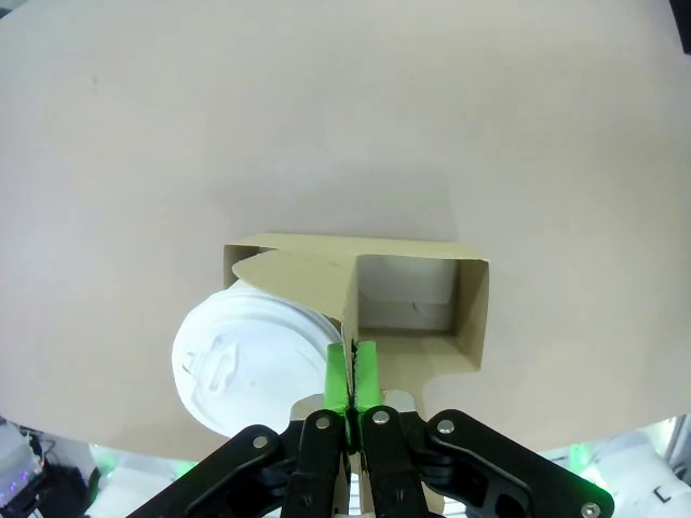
How much is the distance from pixel (571, 219) to pixel (173, 413)? Answer in inches. Tell me briefly.
Answer:
distance from pixel (571, 219) to pixel (173, 413) is roughly 18.1 in
Say the depth of pixel (421, 283). Answer in inches. Tell me briefly.
Answer:
Relative to the camera, pixel (421, 283) sits at a depth of 13.6 in.
For pixel (476, 62) and pixel (173, 413), which is farther from the camera? Tell me briefly.
Answer:
Of pixel (476, 62) and pixel (173, 413), the more distant from the viewpoint is pixel (173, 413).
Of pixel (225, 55) and pixel (620, 444), is the latter farther from the camera?
Answer:
Yes
What's the range from the camera to pixel (507, 180)? Answer in inches. Tell me briefly.
Answer:
From the viewpoint of this photo, pixel (507, 180) is 12.8 in away.
Determine the distance from pixel (620, 444) to pixel (507, 180). Answer in inches. Tell me briefly.
Answer:
As the crow flies, pixel (620, 444) to pixel (507, 180) is 21.0 in.
